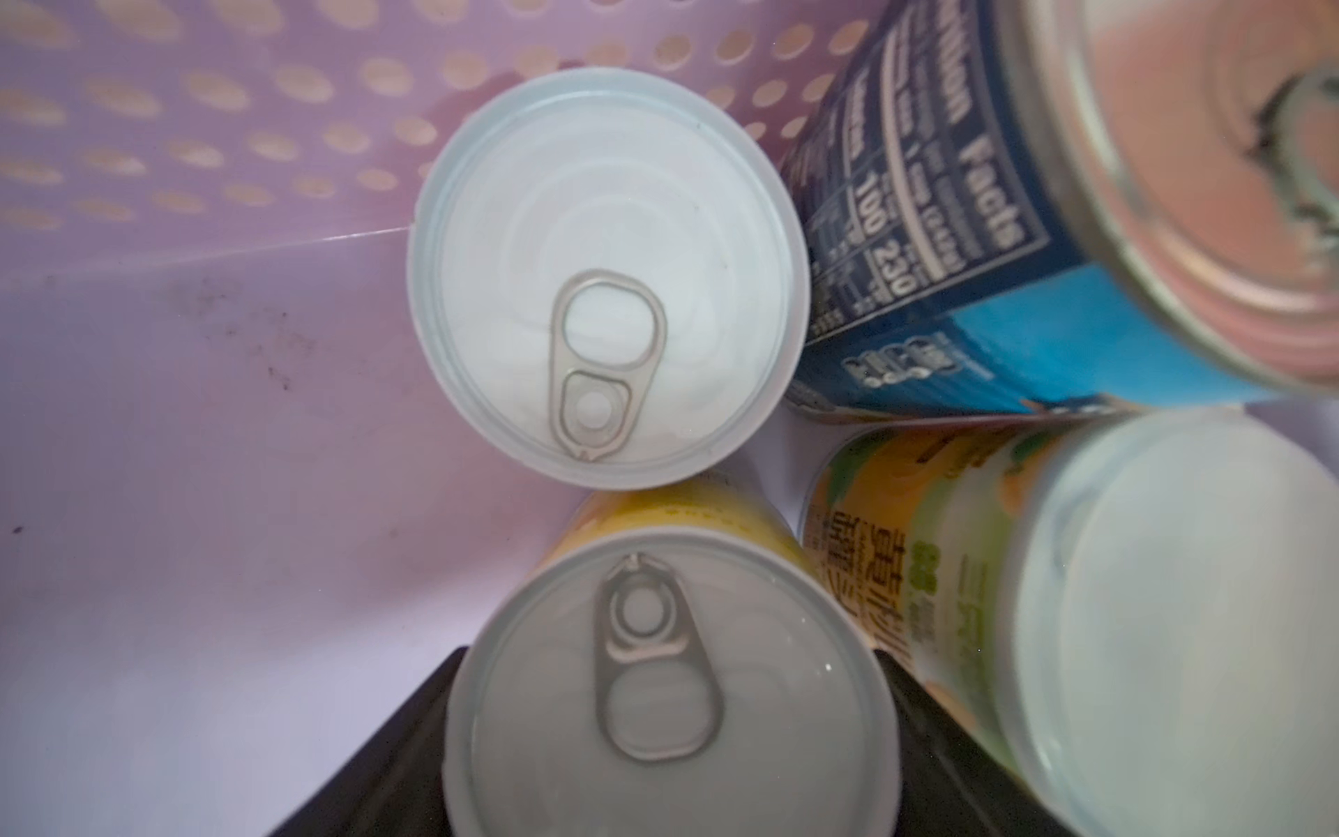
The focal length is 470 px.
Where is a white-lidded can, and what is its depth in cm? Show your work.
Location: (611, 263)
Edges: (528, 82), (689, 475)
Size in pixels = sqrt((689 - 528)**2 + (475 - 82)**2) = 425 px
True size ~ 7.5 cm
Depth = focal length * true size / size in pixels = 470 * 7.5 / 425 = 8.3 cm
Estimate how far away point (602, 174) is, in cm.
8.9
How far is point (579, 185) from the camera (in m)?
0.088
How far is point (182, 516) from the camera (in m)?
0.126
